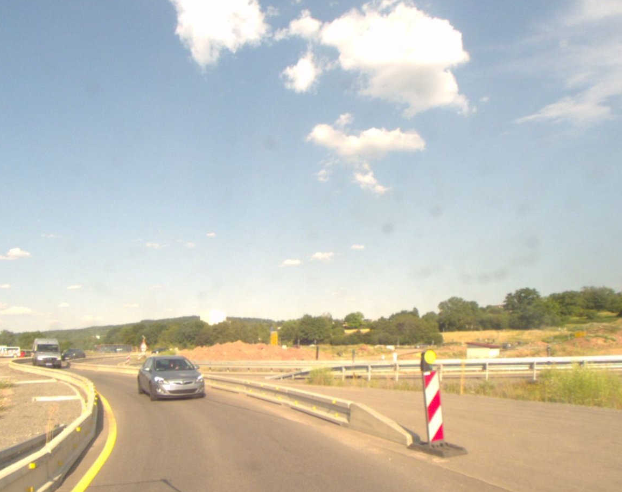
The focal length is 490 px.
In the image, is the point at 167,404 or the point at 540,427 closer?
the point at 540,427

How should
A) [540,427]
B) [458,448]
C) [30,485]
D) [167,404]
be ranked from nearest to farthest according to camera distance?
1. [30,485]
2. [458,448]
3. [540,427]
4. [167,404]

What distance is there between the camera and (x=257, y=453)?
7710 millimetres

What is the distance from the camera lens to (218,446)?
840 centimetres

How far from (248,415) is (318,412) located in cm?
247

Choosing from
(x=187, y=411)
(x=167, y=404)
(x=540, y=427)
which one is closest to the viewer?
(x=540, y=427)

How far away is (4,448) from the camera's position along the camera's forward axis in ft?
28.5

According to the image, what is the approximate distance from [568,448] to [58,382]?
80.9 feet

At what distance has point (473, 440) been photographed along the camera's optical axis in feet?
26.4

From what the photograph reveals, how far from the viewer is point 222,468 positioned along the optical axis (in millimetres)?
6726

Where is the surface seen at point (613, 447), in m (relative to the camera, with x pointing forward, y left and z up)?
(7.08, -4.48, -2.95)

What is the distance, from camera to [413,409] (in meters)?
11.9

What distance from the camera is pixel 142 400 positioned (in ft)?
53.0

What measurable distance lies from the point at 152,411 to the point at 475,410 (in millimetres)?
8831

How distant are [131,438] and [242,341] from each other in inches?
2691

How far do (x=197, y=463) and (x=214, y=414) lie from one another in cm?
587

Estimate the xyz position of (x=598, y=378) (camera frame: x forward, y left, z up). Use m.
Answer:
(14.68, -8.54, -3.95)

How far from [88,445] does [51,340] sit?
37170 mm

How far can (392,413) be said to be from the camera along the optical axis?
1146 centimetres

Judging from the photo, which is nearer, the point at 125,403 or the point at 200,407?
the point at 200,407

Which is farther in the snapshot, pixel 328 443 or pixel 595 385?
pixel 595 385

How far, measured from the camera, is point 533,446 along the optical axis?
7419 millimetres

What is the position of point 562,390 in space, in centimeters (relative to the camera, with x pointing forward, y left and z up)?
(1419, -728, -419)
